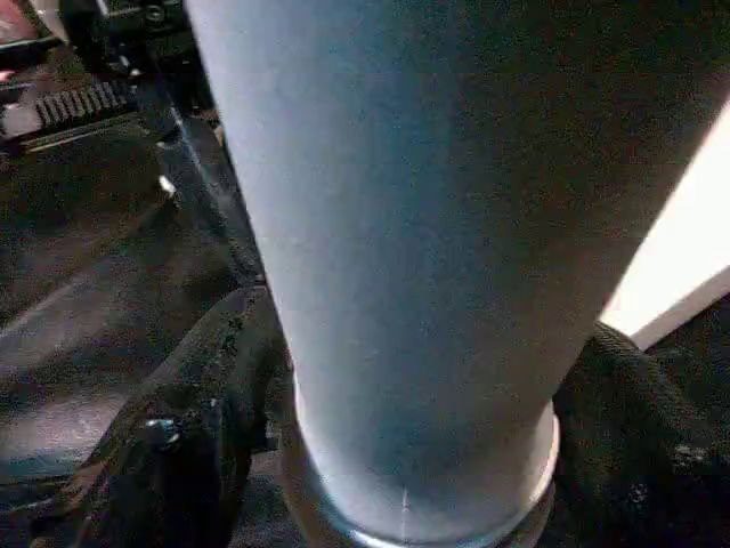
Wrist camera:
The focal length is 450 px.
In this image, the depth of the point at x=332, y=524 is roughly 8.2 centimeters.
